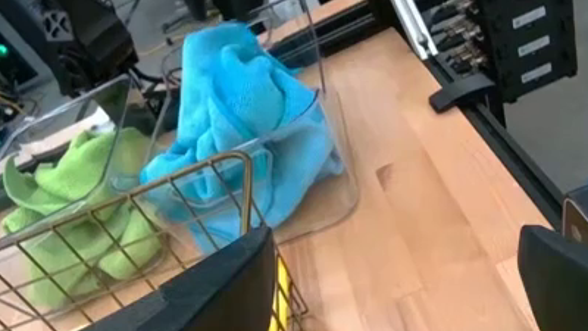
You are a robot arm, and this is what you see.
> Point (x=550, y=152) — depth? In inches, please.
That's 52.7 inches.
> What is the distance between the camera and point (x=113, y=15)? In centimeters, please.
I'd say 60.8 centimeters.
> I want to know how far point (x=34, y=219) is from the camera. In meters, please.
0.465 meters or so.
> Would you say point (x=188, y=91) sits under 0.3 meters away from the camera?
Nope
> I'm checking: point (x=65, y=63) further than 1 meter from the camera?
Nope
